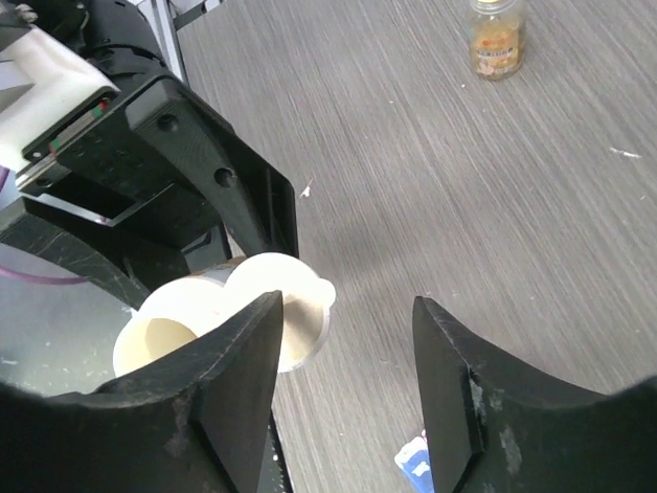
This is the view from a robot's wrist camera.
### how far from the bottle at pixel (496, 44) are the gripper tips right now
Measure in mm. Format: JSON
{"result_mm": 336}

